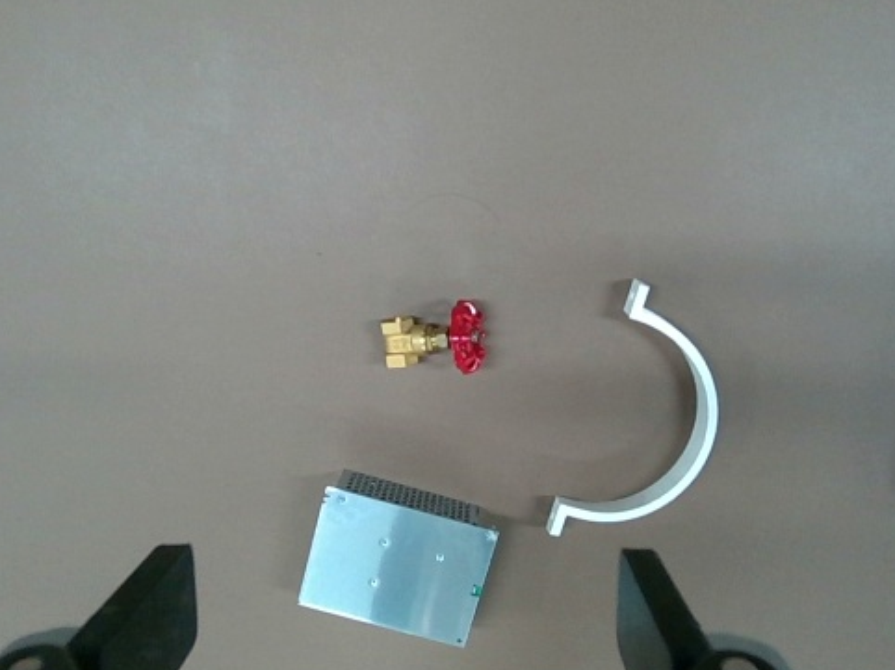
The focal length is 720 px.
**Would the test x > width / 2 evaluate to true for the white curved clip?**
Yes.

**Suppose two grippers wait at opposite side edges of the image. Which one, right or left, has the longer reach to the white curved clip?**
Left.

